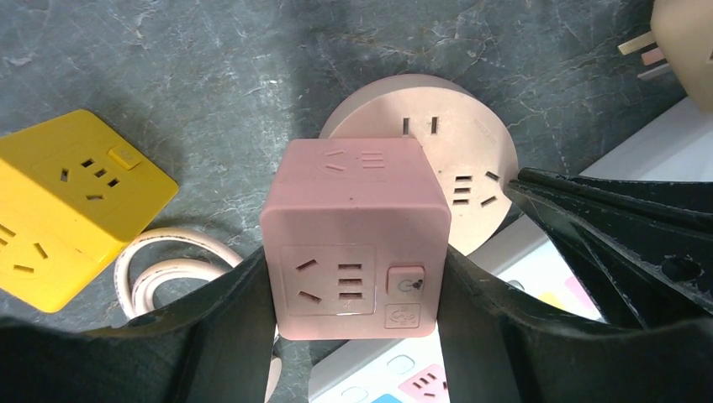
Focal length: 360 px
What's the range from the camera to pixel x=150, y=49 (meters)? Approximately 0.168 m.
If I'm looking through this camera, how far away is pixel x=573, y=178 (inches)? 5.8 in or so.
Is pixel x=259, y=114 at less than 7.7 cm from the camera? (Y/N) N
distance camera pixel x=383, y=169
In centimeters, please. It's 12.9 cm away.
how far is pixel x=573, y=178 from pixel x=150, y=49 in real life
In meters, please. Just about 0.196 m.
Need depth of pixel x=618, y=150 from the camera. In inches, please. It's roughly 7.7 in from the lens.
